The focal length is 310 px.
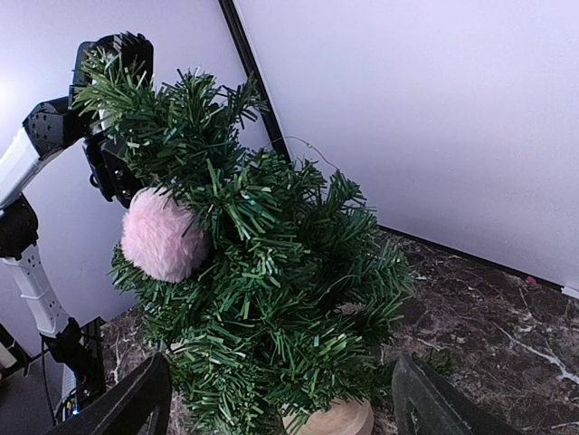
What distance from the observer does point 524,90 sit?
316mm

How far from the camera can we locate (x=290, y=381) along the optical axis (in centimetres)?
17.0

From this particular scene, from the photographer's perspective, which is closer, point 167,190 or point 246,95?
point 167,190

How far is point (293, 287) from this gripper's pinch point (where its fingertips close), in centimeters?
8.3

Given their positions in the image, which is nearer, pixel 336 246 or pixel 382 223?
pixel 336 246

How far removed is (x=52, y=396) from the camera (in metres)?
0.503

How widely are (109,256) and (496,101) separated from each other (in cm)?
92.2

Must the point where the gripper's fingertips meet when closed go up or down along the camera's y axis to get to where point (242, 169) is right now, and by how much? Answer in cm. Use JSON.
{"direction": "up", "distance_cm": 7.7}

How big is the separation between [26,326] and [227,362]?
0.877m

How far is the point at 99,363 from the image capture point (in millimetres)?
572

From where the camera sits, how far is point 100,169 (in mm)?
236

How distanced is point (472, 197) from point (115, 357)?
2.652 ft

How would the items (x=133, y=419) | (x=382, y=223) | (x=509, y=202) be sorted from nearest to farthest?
1. (x=133, y=419)
2. (x=509, y=202)
3. (x=382, y=223)

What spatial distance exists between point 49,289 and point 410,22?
31.25 inches

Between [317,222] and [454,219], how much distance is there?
1.506ft

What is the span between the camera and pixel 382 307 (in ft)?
0.651

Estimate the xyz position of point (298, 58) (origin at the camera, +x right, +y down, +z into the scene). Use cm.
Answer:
(4.3, -38.4, 67.9)

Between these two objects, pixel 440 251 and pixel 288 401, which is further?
pixel 440 251

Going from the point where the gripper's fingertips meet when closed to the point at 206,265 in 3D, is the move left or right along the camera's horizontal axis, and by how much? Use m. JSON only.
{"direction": "left", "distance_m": 0.044}

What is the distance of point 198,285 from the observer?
186 millimetres

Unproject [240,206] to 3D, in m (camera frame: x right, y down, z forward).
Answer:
(-0.022, -0.006, 0.164)

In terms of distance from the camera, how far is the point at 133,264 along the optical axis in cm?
18.7

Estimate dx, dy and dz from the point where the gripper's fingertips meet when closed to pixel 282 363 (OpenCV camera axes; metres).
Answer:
(0.000, 0.032, 0.073)

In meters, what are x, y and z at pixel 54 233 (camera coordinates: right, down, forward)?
(-0.590, 0.039, 0.659)

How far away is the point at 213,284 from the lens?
190 millimetres

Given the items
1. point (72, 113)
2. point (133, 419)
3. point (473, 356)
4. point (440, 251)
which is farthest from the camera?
point (440, 251)

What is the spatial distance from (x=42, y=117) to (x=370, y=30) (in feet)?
1.759
